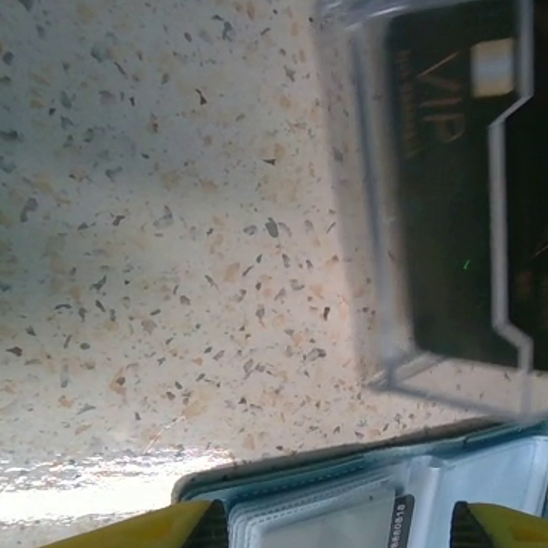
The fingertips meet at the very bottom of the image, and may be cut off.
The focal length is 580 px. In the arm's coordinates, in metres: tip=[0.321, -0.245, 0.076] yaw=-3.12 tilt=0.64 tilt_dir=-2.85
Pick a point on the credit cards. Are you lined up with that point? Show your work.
Credit cards: pixel (510, 171)
Spot straight below the gripper: (188, 392)
Error right in the image ≈ 0.069 m
Error up in the image ≈ 0.053 m
Image right, in the arm's axes = (cos(yaw), sin(yaw)) = (cos(-3.12), sin(-3.12)) = (-1.000, -0.022)
Image up, in the arm's axes = (-sin(yaw), cos(yaw)) = (0.022, -1.000)
Move = error right × image right + error up × image up = 0.069 × (-1.000, -0.022) + 0.053 × (0.022, -1.000) = (-0.068, -0.055) m
New position = tip + move = (0.321, -0.245) + (-0.068, -0.055) = (0.253, -0.300) m
Length of the move = √((-0.068)² + (-0.055)²) = 0.087 m
Lined up (within 0.02 m)? 0.087 ≥ 0.02, so no
